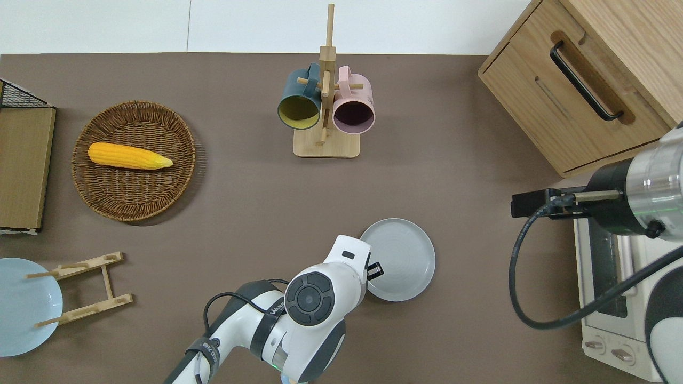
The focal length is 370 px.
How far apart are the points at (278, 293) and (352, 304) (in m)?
0.12
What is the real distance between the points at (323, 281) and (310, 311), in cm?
4.2
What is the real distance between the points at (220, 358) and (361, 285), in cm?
23.8
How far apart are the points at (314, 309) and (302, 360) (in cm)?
8.5
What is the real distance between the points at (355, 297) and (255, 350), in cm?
16.8
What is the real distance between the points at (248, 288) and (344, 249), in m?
0.17
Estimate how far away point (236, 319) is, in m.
0.54
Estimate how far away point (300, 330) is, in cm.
49.2
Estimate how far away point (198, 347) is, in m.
0.49
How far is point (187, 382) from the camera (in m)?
0.44
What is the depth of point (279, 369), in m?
0.53
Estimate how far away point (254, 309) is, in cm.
54.8
